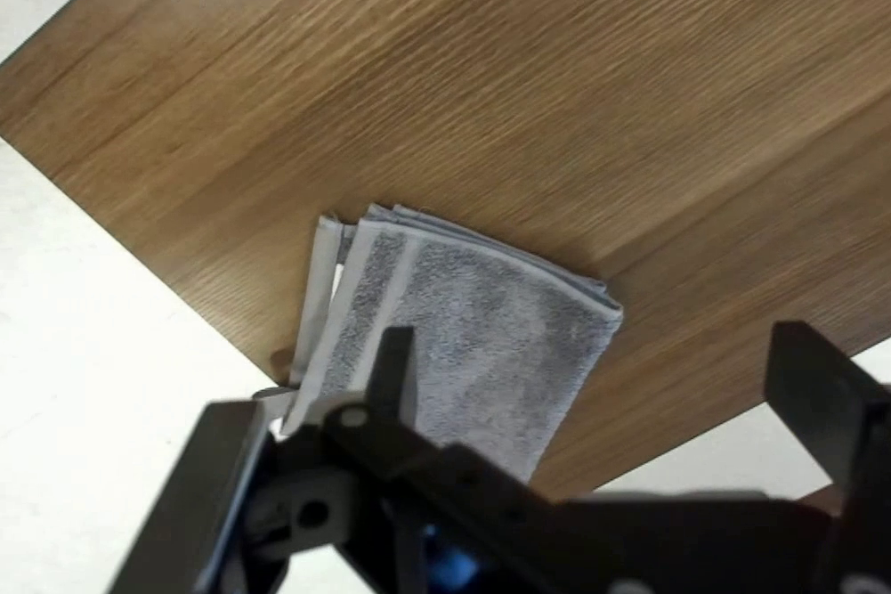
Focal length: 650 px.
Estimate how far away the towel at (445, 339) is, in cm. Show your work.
Physical size ≈ 17.7 cm
Opposite edges: (303, 311), (591, 369)
Apparent size = √((591 − 303)² + (369 − 311)²) = 294 px
Depth = focal length × physical size ÷ apparent size = 650 × 17.7 ÷ 294 = 39.1 cm
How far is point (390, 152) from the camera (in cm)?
35.7
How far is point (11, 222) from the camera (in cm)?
104.5
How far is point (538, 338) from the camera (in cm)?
38.9
